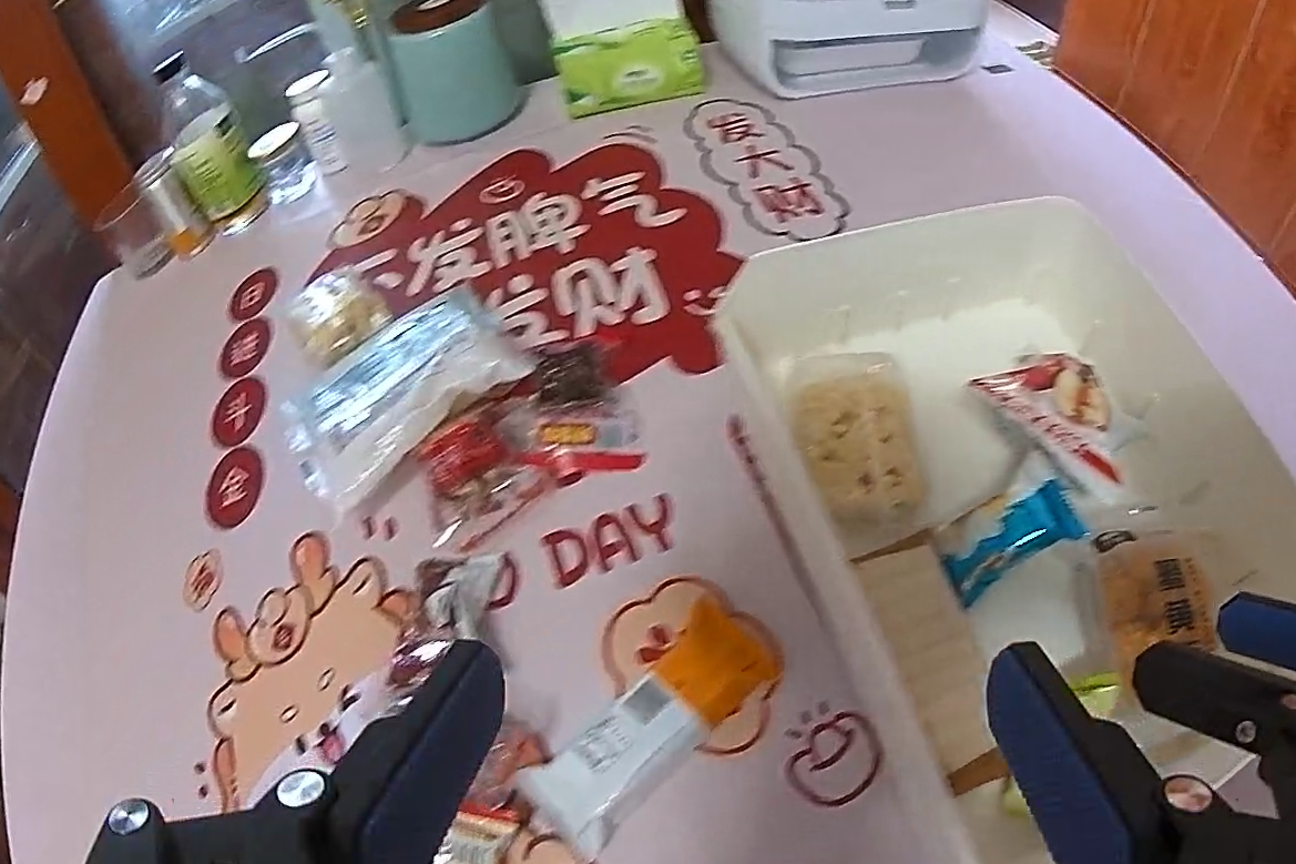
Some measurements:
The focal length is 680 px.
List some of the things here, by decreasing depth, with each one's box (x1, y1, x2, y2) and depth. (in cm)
green tissue box: [552, 16, 705, 118]; 52.7 cm
green bottle: [155, 53, 267, 233]; 44.2 cm
red and white snack bag: [509, 340, 646, 481]; 37.1 cm
white plastic packet: [283, 287, 535, 515]; 34.8 cm
red and white snack bag: [418, 404, 552, 553]; 34.7 cm
red snack packet: [419, 411, 513, 492]; 34.4 cm
red and white snack bag: [970, 354, 1130, 507]; 31.5 cm
blue snack packet: [935, 451, 1088, 609]; 30.8 cm
orange and white snack: [517, 597, 776, 860]; 29.8 cm

